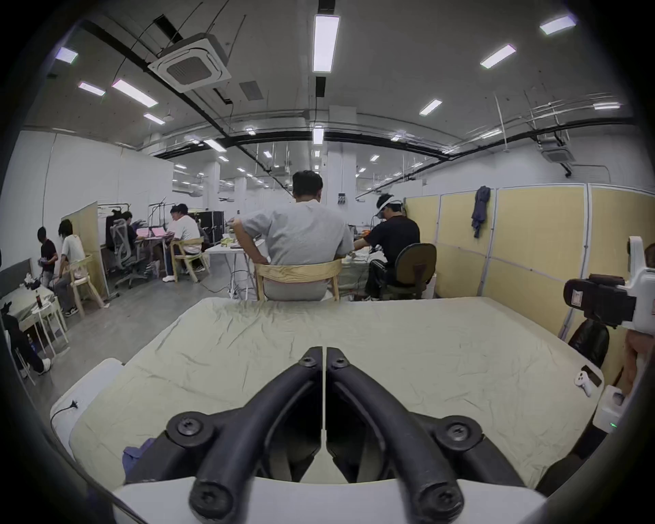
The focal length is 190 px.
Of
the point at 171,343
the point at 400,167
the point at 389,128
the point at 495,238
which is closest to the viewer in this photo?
the point at 171,343

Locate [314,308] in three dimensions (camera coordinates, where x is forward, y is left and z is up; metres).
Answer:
(1.014, 0.072, -0.245)

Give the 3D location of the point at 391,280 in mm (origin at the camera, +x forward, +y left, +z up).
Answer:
(1666, -563, -160)

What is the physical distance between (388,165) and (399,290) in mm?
7735

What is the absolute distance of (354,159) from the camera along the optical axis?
621.6 cm

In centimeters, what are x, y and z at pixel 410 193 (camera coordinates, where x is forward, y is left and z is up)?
(325.7, -154.3, 129.1)

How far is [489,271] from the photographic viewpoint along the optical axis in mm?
1431

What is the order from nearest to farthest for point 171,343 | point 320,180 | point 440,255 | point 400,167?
point 171,343 → point 320,180 → point 440,255 → point 400,167

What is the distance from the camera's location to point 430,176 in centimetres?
841.5

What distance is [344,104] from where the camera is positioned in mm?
5453

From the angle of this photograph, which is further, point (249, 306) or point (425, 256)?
point (425, 256)

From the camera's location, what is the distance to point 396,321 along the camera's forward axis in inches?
34.63

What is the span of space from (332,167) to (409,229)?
5502mm

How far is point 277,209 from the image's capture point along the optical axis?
3.332 feet

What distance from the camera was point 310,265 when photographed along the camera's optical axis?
101.1 cm

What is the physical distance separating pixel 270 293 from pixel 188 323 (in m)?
0.496

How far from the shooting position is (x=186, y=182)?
6.384m

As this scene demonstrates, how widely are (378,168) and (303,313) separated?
8.215 m

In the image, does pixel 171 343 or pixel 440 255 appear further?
pixel 440 255

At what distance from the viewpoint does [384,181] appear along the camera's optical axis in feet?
25.622

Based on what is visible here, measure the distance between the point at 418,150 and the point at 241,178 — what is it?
7115 millimetres

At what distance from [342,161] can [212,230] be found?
502.3 centimetres

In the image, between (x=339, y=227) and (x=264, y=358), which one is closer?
(x=264, y=358)
